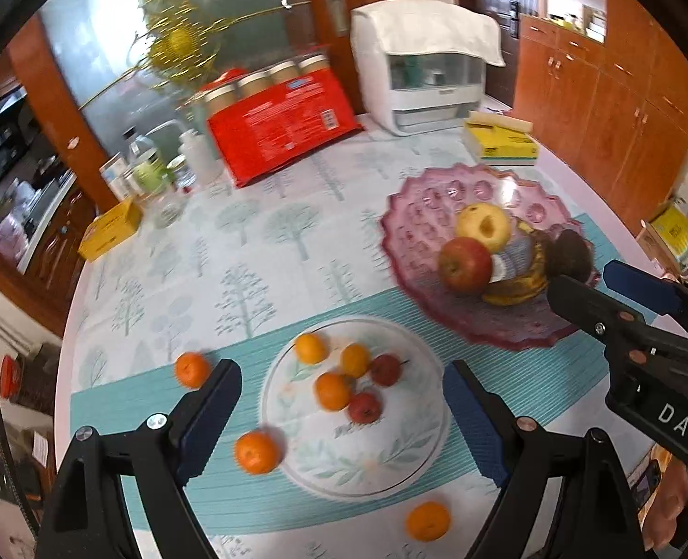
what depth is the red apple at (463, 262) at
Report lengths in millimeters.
277 millimeters
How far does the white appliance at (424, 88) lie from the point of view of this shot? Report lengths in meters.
0.443 meters
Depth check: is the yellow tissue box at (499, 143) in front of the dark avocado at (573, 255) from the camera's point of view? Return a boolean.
False
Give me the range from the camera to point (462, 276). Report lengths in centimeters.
27.9 centimeters
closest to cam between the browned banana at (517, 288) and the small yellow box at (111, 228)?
The browned banana
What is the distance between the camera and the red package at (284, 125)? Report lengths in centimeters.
47.3 centimeters
